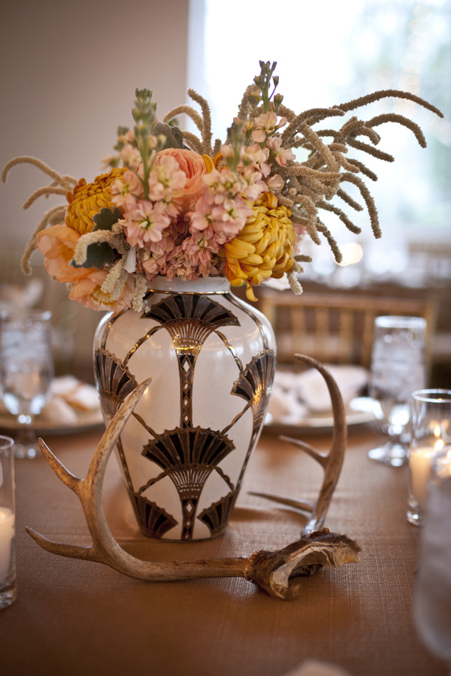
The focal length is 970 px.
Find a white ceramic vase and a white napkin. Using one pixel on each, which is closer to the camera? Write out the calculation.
White ceramic vase: pixel (186, 401), depth ≈ 97.0 cm
White napkin: pixel (312, 391), depth ≈ 141.1 cm
Depths: 97.0 < 141.1
Closer to the camera: white ceramic vase
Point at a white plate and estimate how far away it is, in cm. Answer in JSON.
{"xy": [325, 420], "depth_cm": 133.2}
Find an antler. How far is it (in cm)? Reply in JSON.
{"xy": [247, 568], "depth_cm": 92.1}
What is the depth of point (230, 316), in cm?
99.9
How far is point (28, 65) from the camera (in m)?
1.499
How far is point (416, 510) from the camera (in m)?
1.085
